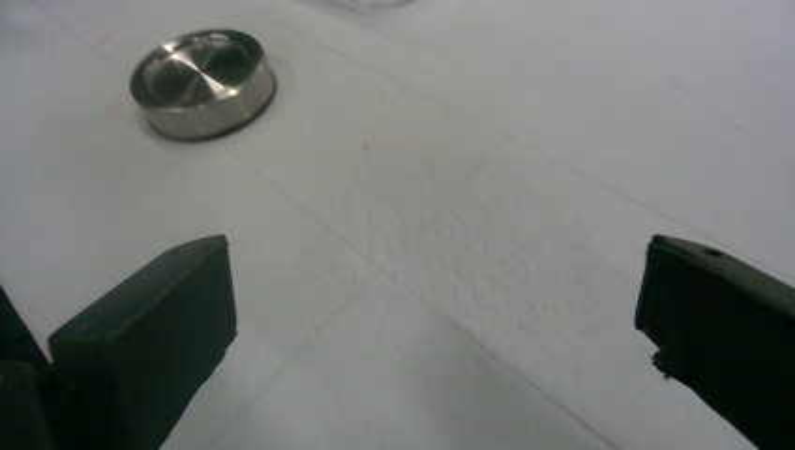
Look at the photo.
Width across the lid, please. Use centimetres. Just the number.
6.7

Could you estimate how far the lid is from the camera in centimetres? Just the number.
21.2

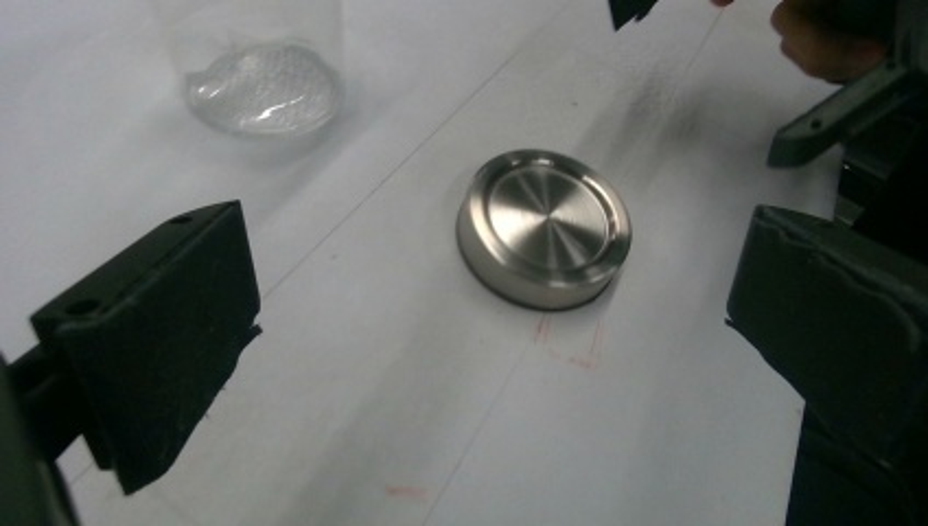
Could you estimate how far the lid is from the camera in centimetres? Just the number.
19.4

